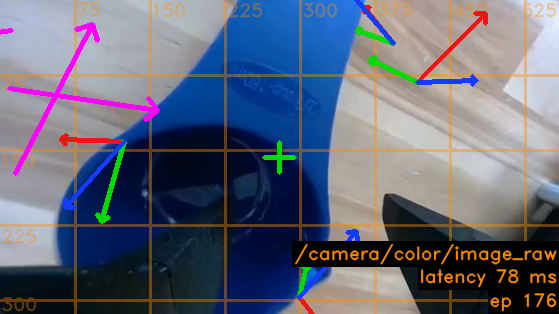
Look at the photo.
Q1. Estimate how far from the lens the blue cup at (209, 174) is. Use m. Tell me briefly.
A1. I'd estimate 0.12 m.

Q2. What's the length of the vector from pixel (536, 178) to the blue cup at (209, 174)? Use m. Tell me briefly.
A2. Best guess: 0.19 m.

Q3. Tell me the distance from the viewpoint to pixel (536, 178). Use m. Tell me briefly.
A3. Its depth is about 0.17 m.

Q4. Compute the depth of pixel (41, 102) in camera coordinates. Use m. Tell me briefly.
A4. Somewhere near 0.10 m.

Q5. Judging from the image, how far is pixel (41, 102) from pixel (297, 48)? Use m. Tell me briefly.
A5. I'd say 0.10 m.

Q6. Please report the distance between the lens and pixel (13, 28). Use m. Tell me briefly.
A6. About 0.09 m from the camera.

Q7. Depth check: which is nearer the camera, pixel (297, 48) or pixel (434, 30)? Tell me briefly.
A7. Pixel (297, 48) is closer.

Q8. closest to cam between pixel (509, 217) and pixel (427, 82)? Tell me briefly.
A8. Pretty sure it's pixel (427, 82).

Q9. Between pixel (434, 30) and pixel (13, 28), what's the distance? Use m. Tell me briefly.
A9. 0.16 m

